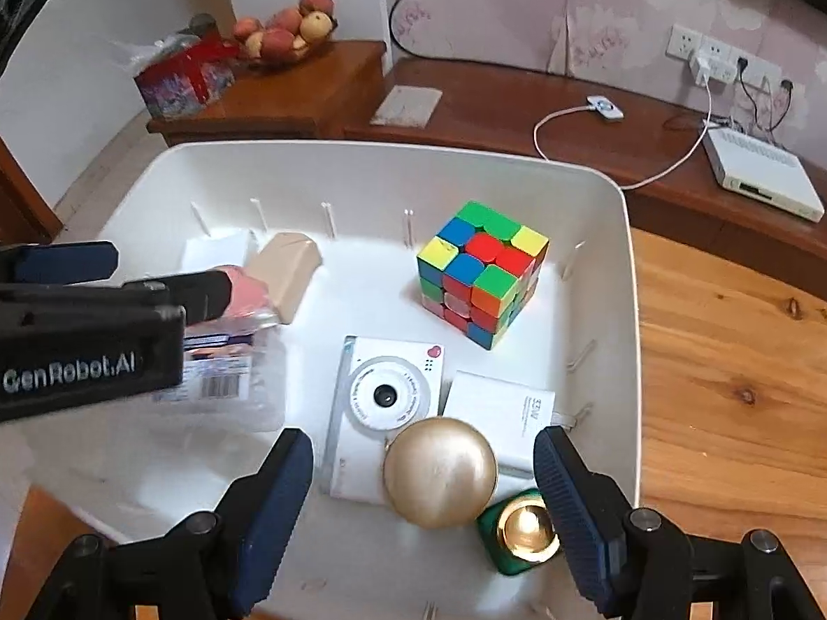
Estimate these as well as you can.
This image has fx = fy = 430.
Across, is the gold compact at (439,465) bigger than 2cm?
yes

